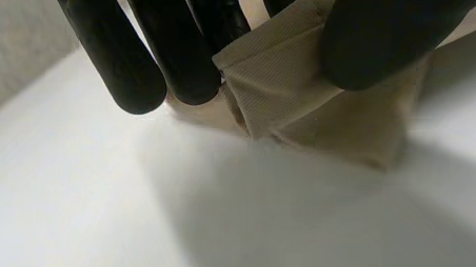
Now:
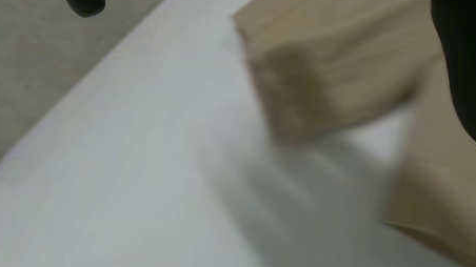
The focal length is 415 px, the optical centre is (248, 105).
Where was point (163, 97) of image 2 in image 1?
[95, 111]
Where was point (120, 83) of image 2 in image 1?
[51, 100]
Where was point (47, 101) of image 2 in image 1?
out of view
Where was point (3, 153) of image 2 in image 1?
out of view
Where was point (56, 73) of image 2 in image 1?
out of view
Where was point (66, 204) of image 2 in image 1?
out of view
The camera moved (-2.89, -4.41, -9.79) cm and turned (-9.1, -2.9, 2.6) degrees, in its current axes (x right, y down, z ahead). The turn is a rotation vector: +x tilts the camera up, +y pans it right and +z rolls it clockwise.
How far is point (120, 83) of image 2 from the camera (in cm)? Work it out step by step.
In image 1: (51, 100)
Lens distortion: small
Corrected for the turn = (51, 100) rotated by (9.1, 2.9, -2.6) degrees = (72, 43)
Parallax in x = 72 - 120 = -48 px
Pixels from centre = 72 - 248 = -176 px
Depth = (focal length · move right - pixels from centre · move ahead) / parallax = (415 · (-2.89) - (-176) · (-9.79)) / (-48) = (-1199.35 - 1723.04) / (-48) = -2922.39 / (-48) = 60.9 cm
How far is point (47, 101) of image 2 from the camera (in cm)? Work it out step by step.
In image 1: out of view, so can't triangulate
Estimated depth ≈ 68.3 cm
